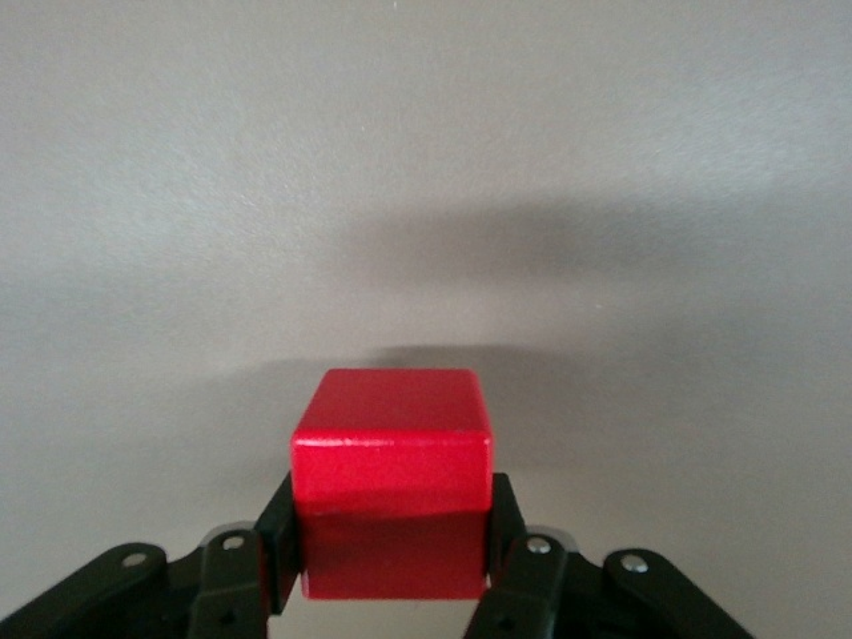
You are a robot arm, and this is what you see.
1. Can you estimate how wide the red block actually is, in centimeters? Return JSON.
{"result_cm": 5.2}
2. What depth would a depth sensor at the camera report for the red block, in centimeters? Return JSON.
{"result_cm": 13.2}
